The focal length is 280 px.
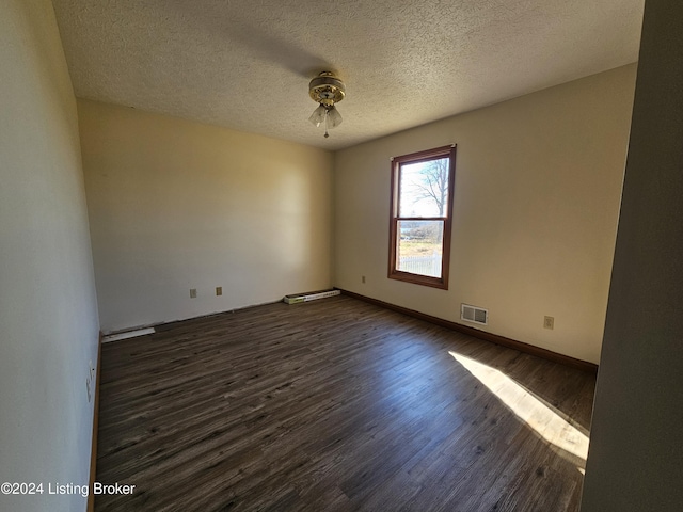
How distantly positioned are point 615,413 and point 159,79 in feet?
11.0

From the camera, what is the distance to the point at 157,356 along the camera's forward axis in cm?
256

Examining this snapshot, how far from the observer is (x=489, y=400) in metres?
1.98

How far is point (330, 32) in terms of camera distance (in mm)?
1745

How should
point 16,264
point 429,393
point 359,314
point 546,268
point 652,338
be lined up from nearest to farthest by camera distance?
point 652,338, point 16,264, point 429,393, point 546,268, point 359,314

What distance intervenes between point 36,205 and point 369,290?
3.80 m

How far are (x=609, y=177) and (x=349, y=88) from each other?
2242mm

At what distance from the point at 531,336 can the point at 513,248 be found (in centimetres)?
88

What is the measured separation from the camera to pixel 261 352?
2.67 meters

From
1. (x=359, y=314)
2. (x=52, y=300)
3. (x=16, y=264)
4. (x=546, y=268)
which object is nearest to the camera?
(x=16, y=264)

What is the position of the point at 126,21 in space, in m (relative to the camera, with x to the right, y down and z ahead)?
(-1.30, -1.42, 1.67)

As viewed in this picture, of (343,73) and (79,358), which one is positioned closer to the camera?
(79,358)

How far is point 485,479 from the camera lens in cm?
137

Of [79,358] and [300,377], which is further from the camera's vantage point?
[300,377]

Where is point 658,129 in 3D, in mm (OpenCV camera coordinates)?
(674, -268, 584)

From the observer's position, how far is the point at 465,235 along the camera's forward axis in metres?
3.11

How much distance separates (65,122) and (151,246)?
5.30 feet

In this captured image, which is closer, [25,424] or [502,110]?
[25,424]

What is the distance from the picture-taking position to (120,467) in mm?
1414

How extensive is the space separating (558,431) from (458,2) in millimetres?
2565

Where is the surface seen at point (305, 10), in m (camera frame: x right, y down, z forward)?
(-0.20, -1.40, 1.57)

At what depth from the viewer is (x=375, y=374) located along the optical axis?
2299 millimetres

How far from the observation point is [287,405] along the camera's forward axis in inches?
74.8
